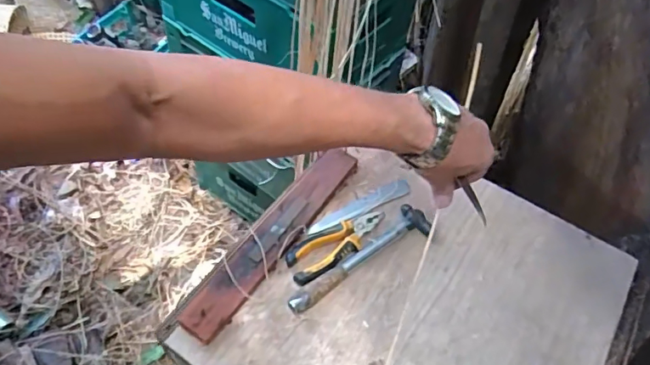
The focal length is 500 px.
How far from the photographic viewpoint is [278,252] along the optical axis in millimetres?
666

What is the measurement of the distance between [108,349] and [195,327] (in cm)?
84.0

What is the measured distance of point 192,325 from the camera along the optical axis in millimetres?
600

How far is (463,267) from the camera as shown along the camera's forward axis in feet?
2.285

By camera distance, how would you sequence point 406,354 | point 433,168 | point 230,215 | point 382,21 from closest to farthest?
point 433,168, point 406,354, point 382,21, point 230,215

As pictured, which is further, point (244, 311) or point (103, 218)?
point (103, 218)

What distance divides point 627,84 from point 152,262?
4.066 feet

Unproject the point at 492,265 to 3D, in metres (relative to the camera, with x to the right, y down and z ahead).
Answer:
(0.236, 0.117, 0.701)

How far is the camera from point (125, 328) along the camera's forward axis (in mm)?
1328

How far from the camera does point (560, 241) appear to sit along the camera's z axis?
72.4cm

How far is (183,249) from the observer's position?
145.9 cm

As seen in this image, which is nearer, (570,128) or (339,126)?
(339,126)

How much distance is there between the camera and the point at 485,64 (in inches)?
38.69

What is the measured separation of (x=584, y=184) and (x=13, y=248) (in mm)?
1497

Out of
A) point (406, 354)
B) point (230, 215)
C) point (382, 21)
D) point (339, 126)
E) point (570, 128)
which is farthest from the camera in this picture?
point (230, 215)

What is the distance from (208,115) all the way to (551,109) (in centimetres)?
73.5

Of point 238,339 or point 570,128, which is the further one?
point 570,128

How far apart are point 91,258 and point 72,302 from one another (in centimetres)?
13.8

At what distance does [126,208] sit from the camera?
1.550 metres

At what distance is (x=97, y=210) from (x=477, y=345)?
1.301 meters

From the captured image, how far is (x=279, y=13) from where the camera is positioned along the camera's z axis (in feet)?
2.905

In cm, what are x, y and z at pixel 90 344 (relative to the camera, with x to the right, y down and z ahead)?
(-60.9, 42.0, 129.3)

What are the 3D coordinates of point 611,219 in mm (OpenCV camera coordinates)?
(477, 61, 829)
